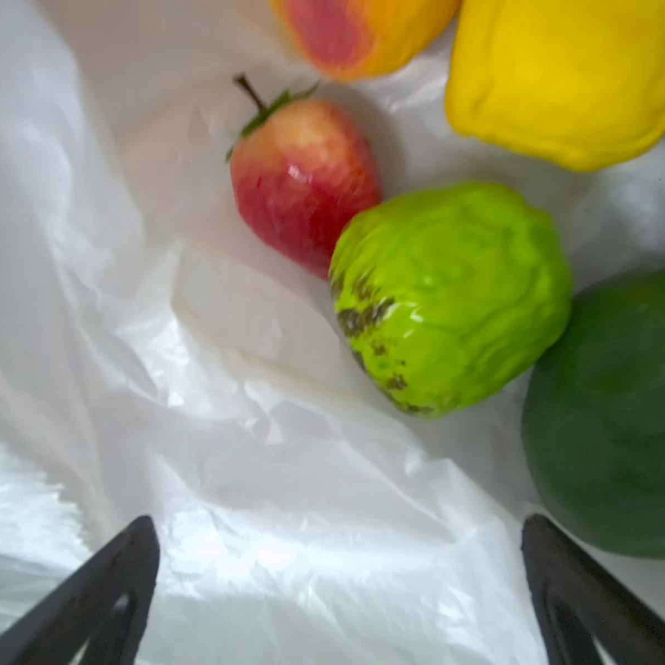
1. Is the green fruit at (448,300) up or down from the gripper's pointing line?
In the tool frame, pointing straight at the green fruit at (448,300) requires the gripper to move up.
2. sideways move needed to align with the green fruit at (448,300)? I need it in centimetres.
Roughly 3.1 centimeters to the right for the green fruit at (448,300).
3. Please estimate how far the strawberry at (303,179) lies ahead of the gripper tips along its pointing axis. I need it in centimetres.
Around 8.3 centimeters forward.
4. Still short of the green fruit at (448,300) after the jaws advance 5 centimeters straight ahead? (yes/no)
No
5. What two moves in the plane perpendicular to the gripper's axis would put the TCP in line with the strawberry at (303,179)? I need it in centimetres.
The in-plane displacement from the gripper axis to the strawberry at (303,179) amounts to 1.1 centimeters to the left and 6.9 centimeters up.
